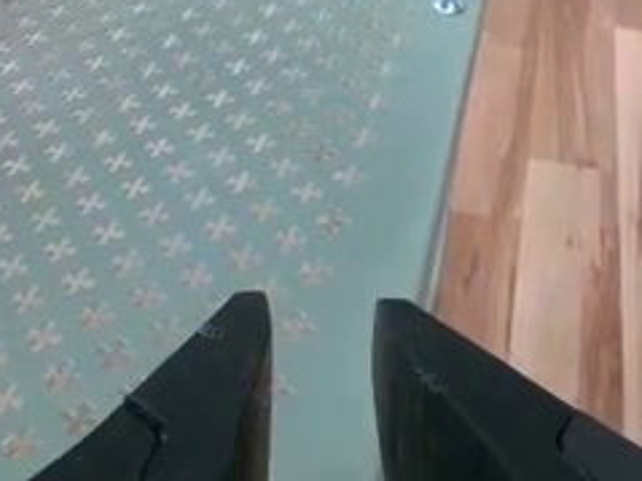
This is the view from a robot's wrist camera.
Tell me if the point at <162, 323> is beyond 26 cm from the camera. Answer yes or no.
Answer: No
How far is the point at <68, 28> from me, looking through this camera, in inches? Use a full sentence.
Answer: The distance between the lens and the point at <68, 28> is 10.0 in.
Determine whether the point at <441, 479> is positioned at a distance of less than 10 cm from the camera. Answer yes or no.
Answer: Yes
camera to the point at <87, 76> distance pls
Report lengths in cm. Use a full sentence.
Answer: The z-distance from the camera to the point at <87, 76> is 23.8 cm.
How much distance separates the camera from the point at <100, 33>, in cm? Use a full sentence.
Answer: The camera is separated from the point at <100, 33> by 25.3 cm.
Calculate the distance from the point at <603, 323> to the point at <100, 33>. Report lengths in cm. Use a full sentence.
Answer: The point at <603, 323> and the point at <100, 33> sit about 24.6 cm from each other.
